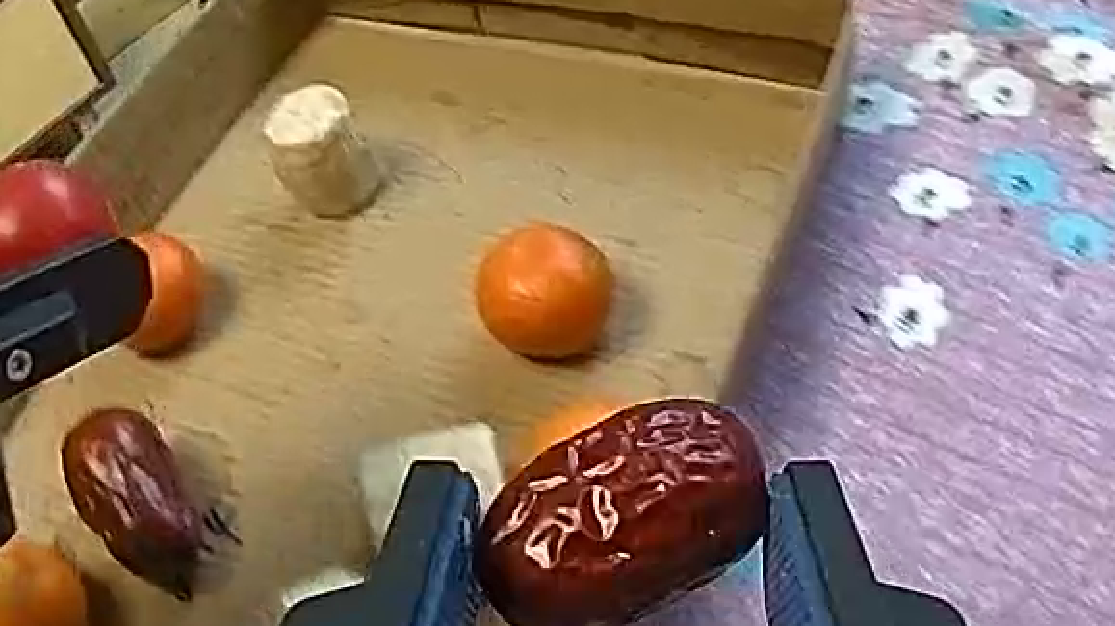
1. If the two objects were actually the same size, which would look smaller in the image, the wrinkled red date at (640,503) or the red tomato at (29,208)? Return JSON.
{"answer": "the red tomato"}
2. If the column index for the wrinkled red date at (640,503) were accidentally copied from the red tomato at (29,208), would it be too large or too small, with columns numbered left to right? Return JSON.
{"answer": "too small"}
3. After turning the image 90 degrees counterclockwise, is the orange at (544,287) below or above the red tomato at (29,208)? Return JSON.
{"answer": "above"}
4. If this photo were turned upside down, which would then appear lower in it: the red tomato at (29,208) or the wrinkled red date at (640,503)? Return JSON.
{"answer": "the red tomato"}
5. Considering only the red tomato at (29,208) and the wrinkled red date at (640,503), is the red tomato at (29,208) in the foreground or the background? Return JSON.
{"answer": "the background"}
